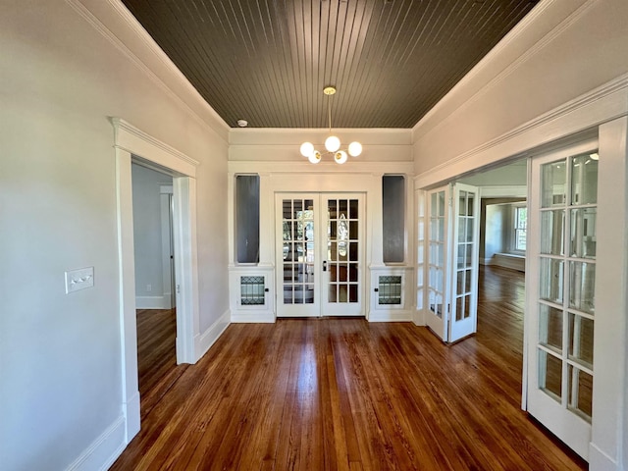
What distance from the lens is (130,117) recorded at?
6.26 feet

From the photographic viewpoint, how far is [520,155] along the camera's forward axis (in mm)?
2070

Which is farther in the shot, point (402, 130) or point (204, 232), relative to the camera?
point (402, 130)

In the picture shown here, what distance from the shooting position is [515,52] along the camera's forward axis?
1995 mm

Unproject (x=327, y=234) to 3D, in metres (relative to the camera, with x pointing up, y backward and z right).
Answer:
(0.02, -4.18, 0.21)

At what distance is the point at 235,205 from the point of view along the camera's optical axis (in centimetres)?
416

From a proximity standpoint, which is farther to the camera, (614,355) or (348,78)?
(348,78)

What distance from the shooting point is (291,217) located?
418cm

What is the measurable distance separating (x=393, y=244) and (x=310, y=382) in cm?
253

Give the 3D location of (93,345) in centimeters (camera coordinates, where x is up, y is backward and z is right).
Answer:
(-68, -160, -135)

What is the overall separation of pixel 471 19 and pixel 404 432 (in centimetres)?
304

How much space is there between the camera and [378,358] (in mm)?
2986

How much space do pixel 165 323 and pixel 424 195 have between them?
176 inches

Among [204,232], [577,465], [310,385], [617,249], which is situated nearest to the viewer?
[617,249]

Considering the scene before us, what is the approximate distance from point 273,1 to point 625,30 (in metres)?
1.97

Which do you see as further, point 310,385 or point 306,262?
point 306,262

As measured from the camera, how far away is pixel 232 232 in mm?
4062

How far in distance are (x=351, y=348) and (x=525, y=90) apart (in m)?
3.01

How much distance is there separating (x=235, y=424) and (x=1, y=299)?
167 centimetres

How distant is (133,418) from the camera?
75.6 inches

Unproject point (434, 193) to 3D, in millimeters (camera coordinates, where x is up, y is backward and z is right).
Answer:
(593, -3691, 1709)

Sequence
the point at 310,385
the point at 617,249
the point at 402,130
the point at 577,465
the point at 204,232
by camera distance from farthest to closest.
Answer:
1. the point at 402,130
2. the point at 204,232
3. the point at 310,385
4. the point at 577,465
5. the point at 617,249

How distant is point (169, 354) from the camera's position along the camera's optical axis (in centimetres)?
311
